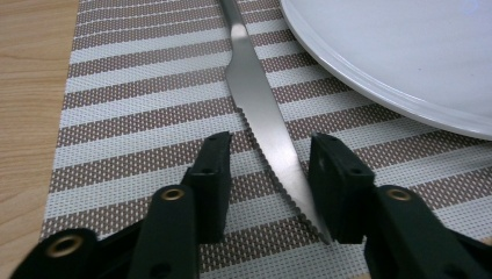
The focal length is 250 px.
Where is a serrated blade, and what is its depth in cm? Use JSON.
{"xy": [255, 101], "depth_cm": 12.7}
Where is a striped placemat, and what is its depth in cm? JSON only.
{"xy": [147, 102], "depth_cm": 13.2}
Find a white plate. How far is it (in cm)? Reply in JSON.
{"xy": [405, 49], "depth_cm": 14.6}
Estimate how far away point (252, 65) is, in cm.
13.9
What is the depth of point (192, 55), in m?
0.149
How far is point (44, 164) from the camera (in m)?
0.115
